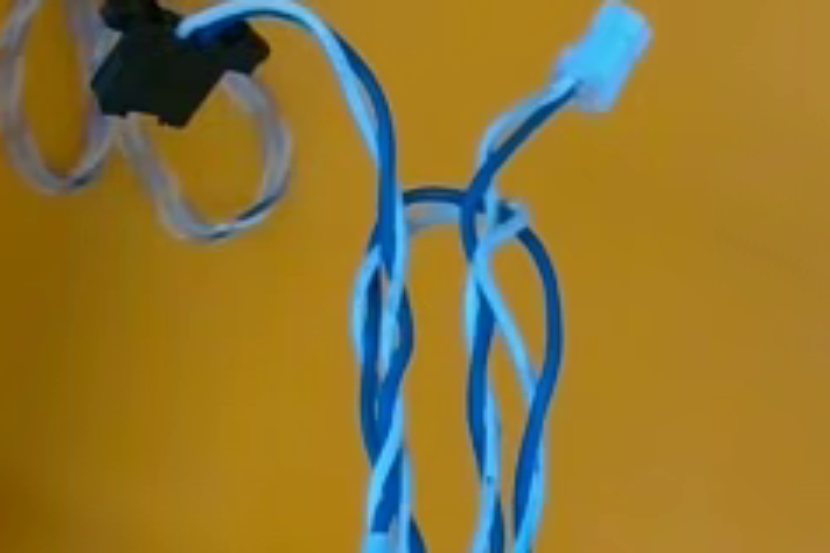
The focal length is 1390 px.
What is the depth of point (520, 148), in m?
0.209
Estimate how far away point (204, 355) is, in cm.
22.4
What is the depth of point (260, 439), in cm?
22.9
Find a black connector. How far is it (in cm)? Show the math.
Pixel: (173, 61)
Endpoints: (106, 51), (251, 76)
Size in pixels = √((251 - 106)² + (76 - 51)²) = 147 px
Real size ≈ 2.2 cm
Distance from the camera = focal length · real size / size in pixels = 1390 · 2.2 / 147 = 20.8 cm
